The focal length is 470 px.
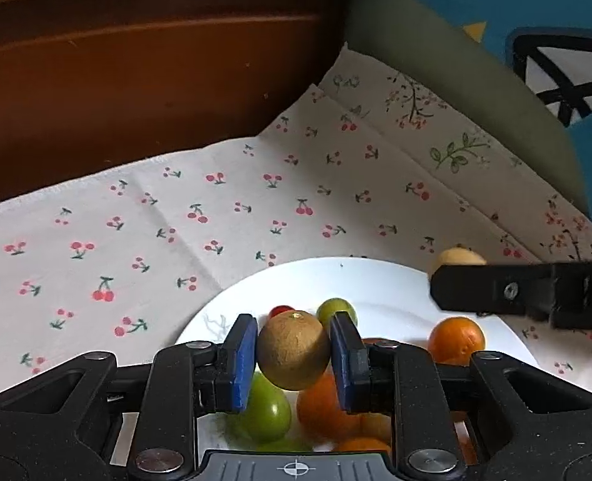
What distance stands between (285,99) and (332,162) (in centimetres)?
7.9

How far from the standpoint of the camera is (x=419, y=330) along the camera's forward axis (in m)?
0.26

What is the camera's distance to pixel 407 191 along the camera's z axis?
0.33 m

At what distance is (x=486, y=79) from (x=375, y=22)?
12.1cm

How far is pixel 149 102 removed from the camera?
0.33m

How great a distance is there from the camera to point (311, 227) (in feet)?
1.06

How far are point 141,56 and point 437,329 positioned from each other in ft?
0.86

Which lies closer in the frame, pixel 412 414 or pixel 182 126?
pixel 412 414

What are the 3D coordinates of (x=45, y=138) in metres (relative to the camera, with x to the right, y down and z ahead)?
(-0.183, -0.072, 0.300)

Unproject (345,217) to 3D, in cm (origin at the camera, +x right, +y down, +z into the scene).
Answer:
(3.6, -1.7, 33.6)

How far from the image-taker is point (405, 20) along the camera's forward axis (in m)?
0.33

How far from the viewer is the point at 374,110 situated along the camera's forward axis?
34.7 centimetres

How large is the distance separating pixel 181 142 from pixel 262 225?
0.11 m

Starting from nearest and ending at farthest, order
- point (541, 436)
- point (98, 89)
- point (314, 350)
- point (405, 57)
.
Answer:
point (541, 436)
point (314, 350)
point (98, 89)
point (405, 57)

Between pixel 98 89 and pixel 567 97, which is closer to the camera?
pixel 567 97

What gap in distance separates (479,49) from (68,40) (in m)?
0.28

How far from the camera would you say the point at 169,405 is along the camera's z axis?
0.08 m

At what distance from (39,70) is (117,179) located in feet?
0.32

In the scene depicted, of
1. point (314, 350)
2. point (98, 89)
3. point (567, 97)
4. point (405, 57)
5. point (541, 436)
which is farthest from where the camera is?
point (405, 57)

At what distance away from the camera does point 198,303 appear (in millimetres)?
256

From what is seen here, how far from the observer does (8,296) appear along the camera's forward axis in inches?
8.95

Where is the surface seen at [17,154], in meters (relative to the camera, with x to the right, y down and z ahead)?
(-0.204, -0.060, 0.294)

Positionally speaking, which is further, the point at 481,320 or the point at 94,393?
the point at 481,320
